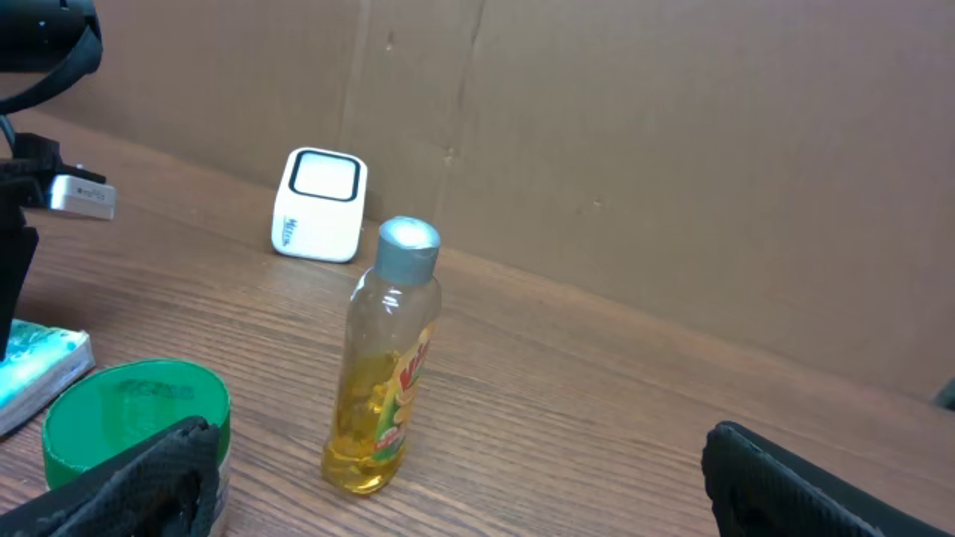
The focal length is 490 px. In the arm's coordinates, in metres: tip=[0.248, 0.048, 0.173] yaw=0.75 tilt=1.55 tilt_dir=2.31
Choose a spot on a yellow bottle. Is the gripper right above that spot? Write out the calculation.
Yellow bottle: at (396, 297)
Where the gripper would land: below the image
Offset right in the image: about -0.026 m
Offset up in the image: about 0.139 m
Image right, in the arm's axes = (cos(yaw), sin(yaw)) = (cos(0.75), sin(0.75)) = (0.732, 0.682)
Image up, in the arm's axes = (-sin(yaw), cos(yaw)) = (-0.682, 0.732)
Move = offset right * image right + offset up * image up = -0.026 * (0.732, 0.682) + 0.139 * (-0.682, 0.732) = (-0.114, 0.084) m
Goal = tip + move = (0.248, 0.048) + (-0.114, 0.084) = (0.134, 0.132) m
Distance to move = sqrt((-0.114)^2 + 0.084^2) = 0.142 m
Lined up (within 0.02 m)? 0.142 >= 0.02, so no
